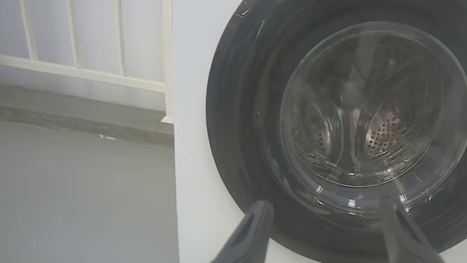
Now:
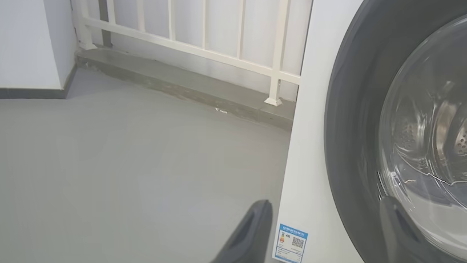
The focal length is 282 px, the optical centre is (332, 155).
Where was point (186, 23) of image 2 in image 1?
[51, 39]
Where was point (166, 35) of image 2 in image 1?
[25, 55]
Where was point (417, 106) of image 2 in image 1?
[322, 111]
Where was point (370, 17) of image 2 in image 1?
[247, 19]
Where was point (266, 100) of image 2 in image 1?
[163, 119]
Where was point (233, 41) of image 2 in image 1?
[114, 56]
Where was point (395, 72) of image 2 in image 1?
[288, 79]
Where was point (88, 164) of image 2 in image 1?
out of view
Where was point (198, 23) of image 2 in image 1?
[66, 37]
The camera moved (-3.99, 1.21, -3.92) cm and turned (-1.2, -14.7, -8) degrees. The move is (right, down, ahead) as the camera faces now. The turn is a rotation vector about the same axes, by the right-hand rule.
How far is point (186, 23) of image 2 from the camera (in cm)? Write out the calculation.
Match in image 1: (51, 39)
Lens distortion: too large to triangulate
Depth ≈ 124.3 cm
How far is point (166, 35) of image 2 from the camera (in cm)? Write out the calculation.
Match in image 1: (25, 55)
Lens distortion: too large to triangulate
Depth ≈ 129.0 cm
